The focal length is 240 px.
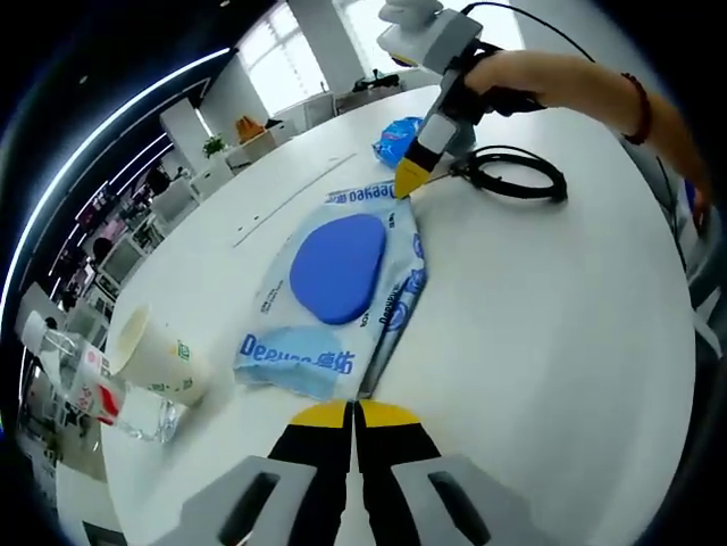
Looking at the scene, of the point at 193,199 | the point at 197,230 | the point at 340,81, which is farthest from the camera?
the point at 340,81

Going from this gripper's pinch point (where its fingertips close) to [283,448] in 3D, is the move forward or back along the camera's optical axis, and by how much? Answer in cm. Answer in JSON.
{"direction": "back", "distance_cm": 5.8}

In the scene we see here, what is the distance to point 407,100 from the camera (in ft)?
2.643

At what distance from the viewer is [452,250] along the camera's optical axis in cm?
19.0

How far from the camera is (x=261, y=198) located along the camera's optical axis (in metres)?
0.434

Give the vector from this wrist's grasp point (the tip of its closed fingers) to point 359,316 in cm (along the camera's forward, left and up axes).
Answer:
(4.2, -0.2, 3.1)

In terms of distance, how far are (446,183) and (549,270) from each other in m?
0.165

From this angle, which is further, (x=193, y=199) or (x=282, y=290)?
(x=193, y=199)

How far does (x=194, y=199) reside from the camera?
6.280ft

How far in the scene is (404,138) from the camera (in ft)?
0.946

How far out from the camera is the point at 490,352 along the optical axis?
0.129m

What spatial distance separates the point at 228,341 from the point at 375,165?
12.90 inches

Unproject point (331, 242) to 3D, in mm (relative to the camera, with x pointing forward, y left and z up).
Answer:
(219, 26, 42)

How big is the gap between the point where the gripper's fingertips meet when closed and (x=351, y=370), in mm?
14

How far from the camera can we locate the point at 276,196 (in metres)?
0.409

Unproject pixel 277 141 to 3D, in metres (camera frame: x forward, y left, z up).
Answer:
(2.564, 1.055, 1.887)

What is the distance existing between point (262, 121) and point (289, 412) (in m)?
4.784

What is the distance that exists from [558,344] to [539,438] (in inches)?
2.42

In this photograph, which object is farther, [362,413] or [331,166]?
[331,166]

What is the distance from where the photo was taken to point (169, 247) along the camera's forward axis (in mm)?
543

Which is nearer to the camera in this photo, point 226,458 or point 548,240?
point 226,458

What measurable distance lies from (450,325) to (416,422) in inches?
3.25

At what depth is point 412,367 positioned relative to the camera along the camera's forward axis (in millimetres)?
142

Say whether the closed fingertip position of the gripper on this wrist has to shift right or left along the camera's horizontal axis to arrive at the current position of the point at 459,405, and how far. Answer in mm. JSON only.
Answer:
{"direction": "right", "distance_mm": 59}

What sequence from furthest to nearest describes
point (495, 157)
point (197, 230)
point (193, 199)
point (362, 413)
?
point (193, 199)
point (197, 230)
point (495, 157)
point (362, 413)

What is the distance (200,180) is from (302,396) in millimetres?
2819

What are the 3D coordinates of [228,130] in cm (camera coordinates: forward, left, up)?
(361.0, 267.7, 323.3)
